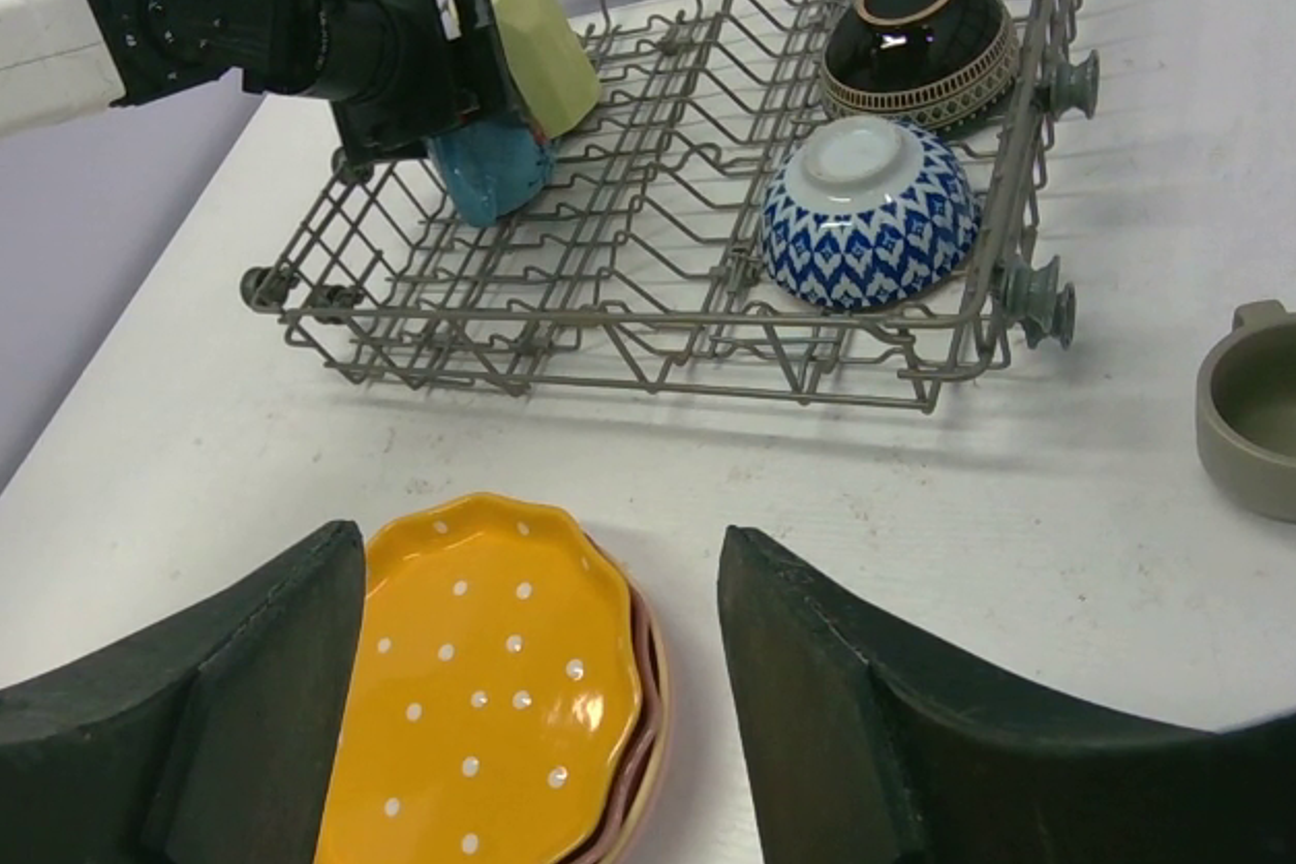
Prompt: If you measured straight from the blue-white bowl located at (869, 201) to the orange dotted plate located at (492, 710) with a ruler, what would you get? Report lengths in mm. Use a full sentence.
Response: distance from the blue-white bowl located at (869, 201) to the orange dotted plate located at (492, 710) is roughly 302 mm

Prompt: In this image, is the blue-white bowl located at (869, 201) narrower than 53 mm? (Y/N)
Response: N

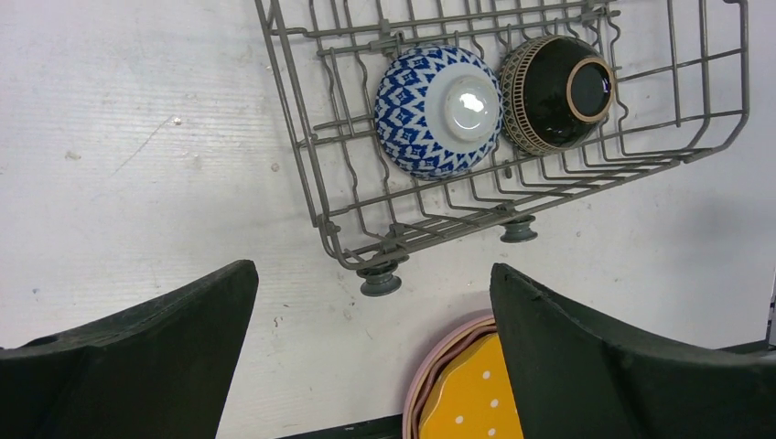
Prompt: If you measured straight from the small rack wheel located at (518, 233) to the patterned bowl located at (437, 105) with a ruler, what would you get? Report lengths in mm. Use a full sentence.
Response: distance from the small rack wheel located at (518, 233) to the patterned bowl located at (437, 105) is roughly 119 mm

Prompt: In this image, is the patterned bowl located at (437, 105) narrower than 160 mm? (Y/N)
Response: Y

